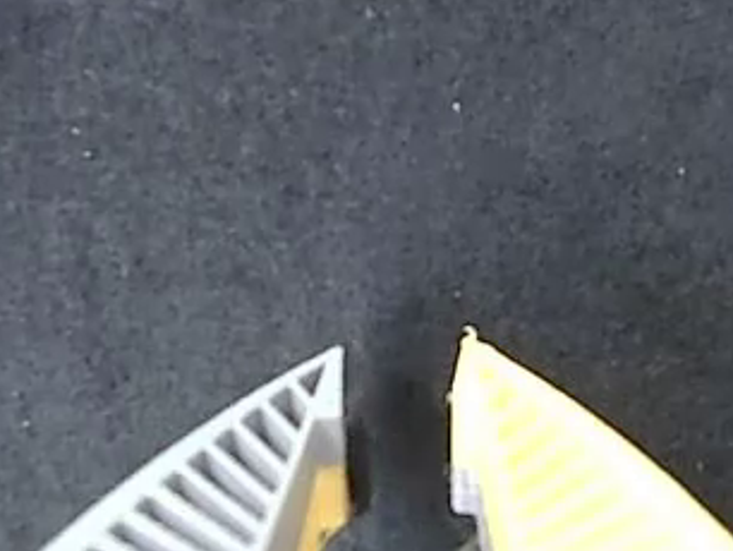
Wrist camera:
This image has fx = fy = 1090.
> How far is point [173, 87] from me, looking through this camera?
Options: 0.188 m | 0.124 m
0.124 m
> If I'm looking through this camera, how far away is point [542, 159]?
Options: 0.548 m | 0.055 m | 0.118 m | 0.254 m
0.118 m
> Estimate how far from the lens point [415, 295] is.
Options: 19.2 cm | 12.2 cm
12.2 cm
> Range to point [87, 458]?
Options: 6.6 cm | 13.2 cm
13.2 cm
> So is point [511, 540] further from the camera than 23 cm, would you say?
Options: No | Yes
No
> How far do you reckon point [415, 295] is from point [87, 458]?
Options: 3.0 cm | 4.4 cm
4.4 cm
